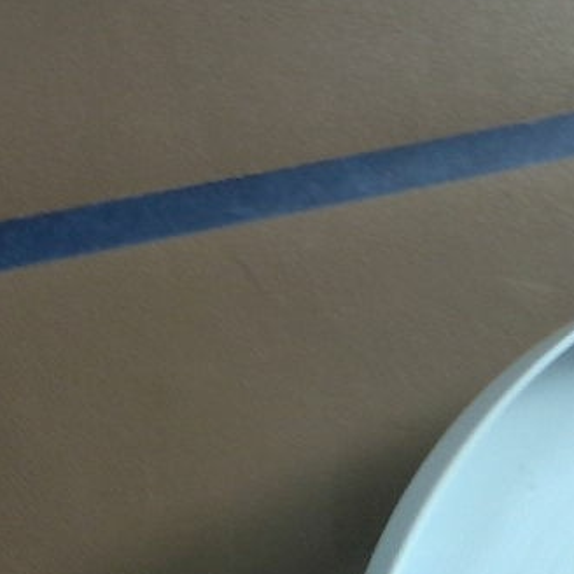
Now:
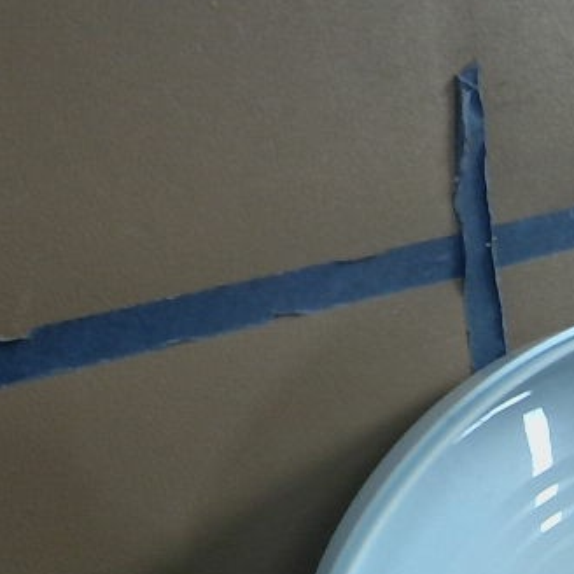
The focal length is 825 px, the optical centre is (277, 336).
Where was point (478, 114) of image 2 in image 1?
out of view
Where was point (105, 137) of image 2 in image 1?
out of view
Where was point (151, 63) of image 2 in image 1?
out of view
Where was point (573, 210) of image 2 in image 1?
out of view
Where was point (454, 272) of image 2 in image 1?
out of view
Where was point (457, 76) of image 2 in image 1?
out of view
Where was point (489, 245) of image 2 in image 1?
out of view
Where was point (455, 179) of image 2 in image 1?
out of view
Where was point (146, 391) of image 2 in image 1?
out of view
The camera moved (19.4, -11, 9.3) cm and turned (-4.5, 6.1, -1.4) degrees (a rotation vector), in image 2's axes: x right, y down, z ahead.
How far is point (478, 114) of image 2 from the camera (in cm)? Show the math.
In image 1: out of view, so can't triangulate
Depth ≈ 18.0 cm
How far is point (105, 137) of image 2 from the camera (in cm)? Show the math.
In image 1: out of view, so can't triangulate
Depth ≈ 15.4 cm
